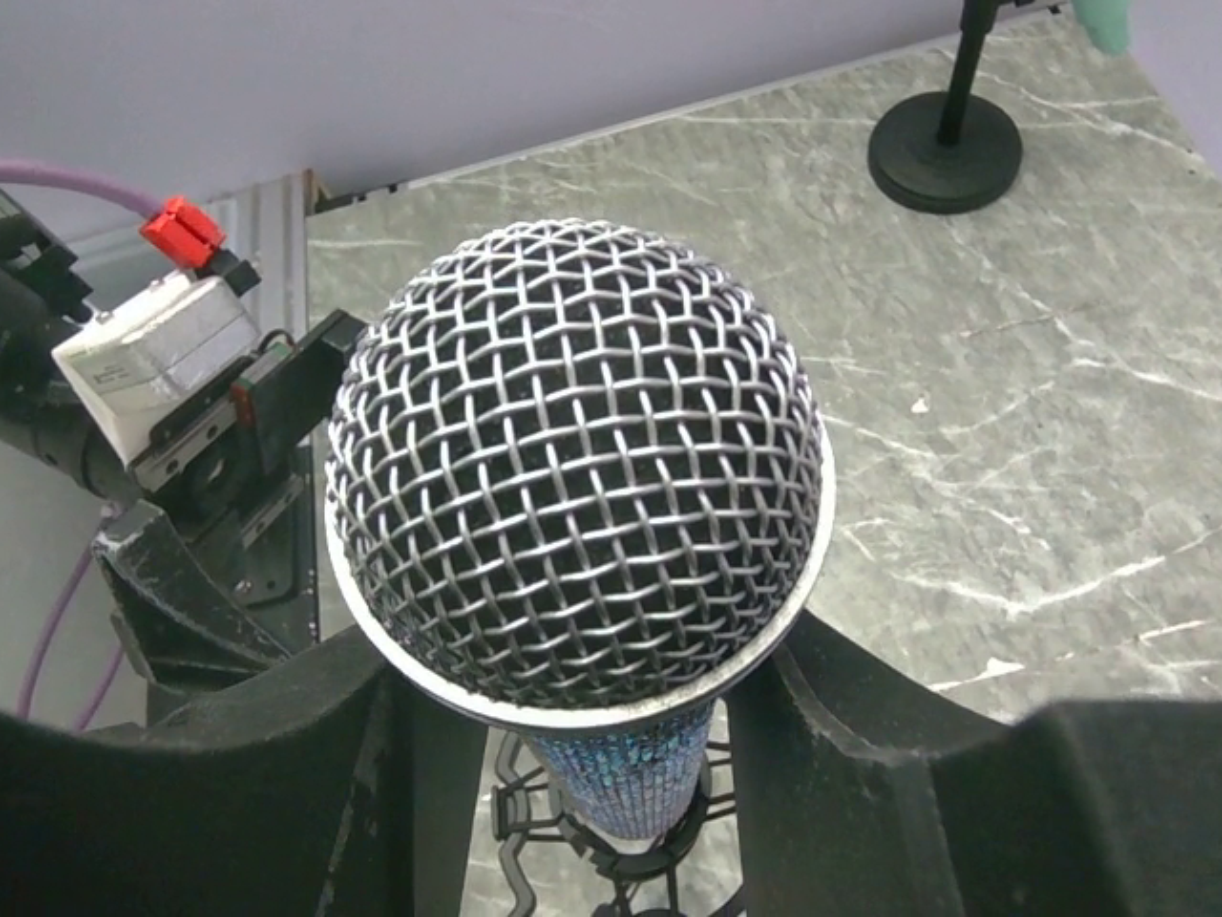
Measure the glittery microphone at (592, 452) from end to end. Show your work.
Real span ~ 5.2 cm
Edges: (448, 704), (704, 259)
Apparent span = sqrt((704 - 448)**2 + (704 - 259)**2) = 513 px
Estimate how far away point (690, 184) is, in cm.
67.8
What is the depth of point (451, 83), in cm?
69.3
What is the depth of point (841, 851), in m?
0.06
